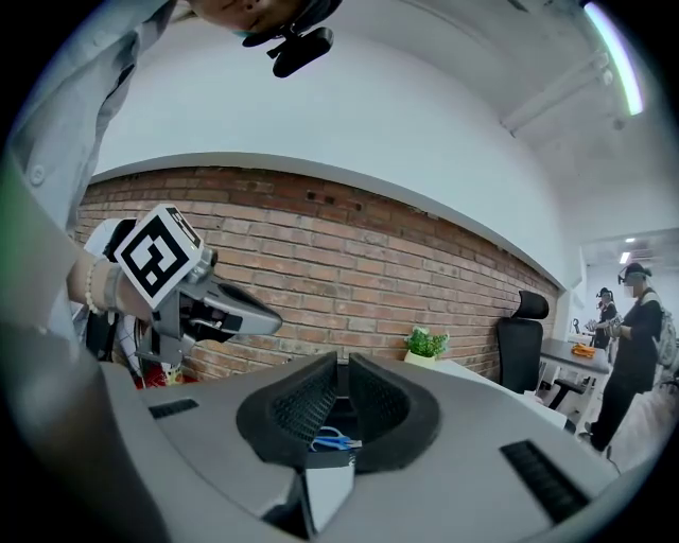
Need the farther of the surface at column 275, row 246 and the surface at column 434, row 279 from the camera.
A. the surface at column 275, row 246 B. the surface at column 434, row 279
B
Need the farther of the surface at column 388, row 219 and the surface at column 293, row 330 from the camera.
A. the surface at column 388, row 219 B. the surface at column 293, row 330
A
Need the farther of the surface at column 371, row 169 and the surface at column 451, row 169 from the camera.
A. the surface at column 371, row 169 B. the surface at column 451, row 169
B
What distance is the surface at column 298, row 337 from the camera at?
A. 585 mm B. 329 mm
A
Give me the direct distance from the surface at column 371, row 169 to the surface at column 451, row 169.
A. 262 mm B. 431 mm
B
